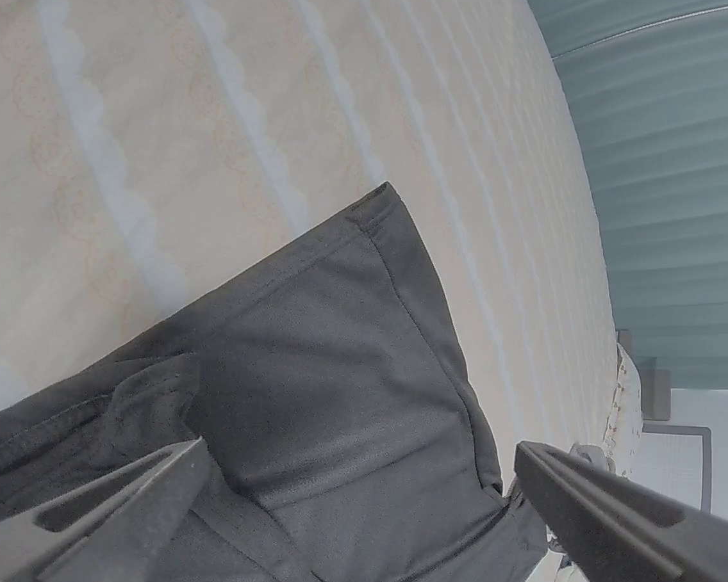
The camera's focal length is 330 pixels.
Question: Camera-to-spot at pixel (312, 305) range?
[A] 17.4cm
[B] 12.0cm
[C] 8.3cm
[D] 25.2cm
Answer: [A] 17.4cm

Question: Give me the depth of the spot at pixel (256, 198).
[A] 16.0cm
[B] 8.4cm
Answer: [A] 16.0cm

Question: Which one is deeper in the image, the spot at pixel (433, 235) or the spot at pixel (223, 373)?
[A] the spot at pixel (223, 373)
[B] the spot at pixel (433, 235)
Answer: [B] the spot at pixel (433, 235)

